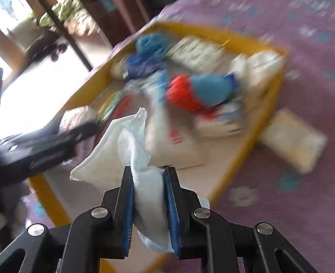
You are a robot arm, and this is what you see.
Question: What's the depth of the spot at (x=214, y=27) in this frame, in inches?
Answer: roughly 13 in

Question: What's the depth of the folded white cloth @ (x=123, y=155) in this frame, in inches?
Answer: roughly 5 in

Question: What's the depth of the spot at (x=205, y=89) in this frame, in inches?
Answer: roughly 8 in

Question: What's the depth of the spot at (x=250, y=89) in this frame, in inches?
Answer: roughly 9 in

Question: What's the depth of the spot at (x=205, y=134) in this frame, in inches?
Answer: roughly 8 in

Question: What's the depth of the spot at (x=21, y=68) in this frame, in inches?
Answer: roughly 91 in

